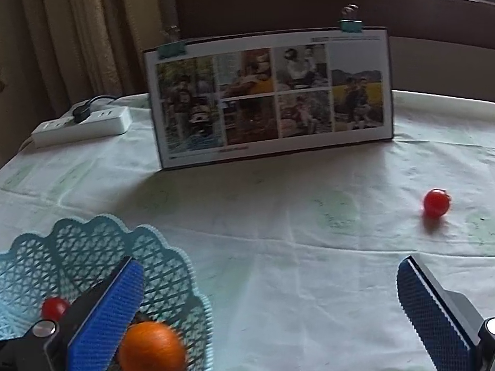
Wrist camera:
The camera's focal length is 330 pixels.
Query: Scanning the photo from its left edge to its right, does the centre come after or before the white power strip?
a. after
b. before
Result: a.
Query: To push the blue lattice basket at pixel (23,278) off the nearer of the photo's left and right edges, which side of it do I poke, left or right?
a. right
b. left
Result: a.
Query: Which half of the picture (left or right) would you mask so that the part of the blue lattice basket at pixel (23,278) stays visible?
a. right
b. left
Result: a.
